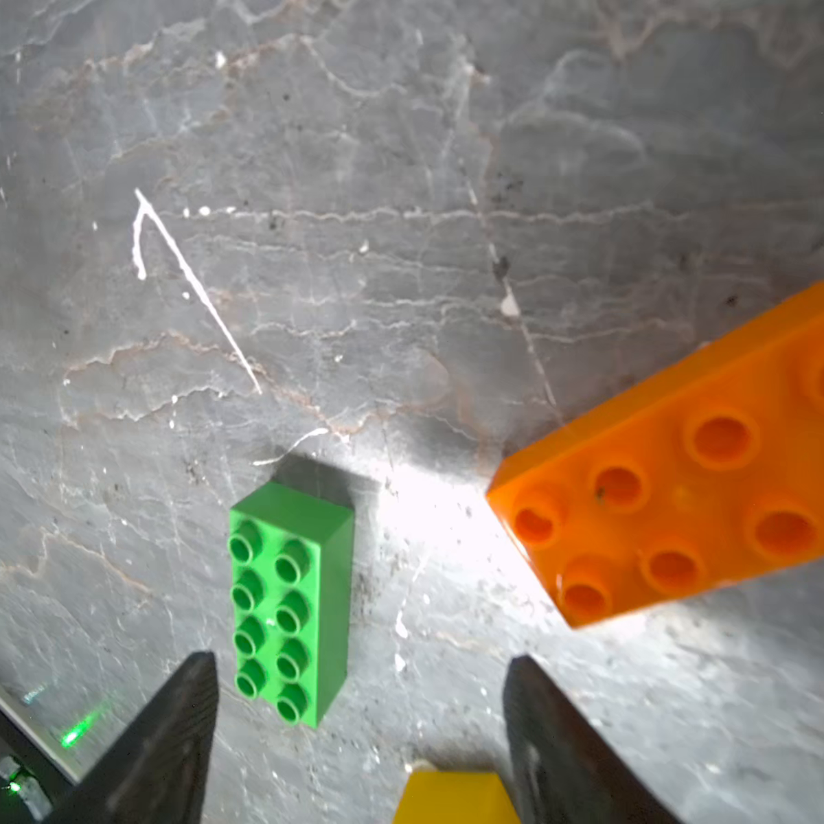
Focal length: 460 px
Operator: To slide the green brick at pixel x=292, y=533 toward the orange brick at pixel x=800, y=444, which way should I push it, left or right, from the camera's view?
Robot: right
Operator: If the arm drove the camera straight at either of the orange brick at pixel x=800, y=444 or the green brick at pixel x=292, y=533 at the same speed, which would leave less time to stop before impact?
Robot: the orange brick
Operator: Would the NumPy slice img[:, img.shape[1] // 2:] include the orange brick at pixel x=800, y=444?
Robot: yes
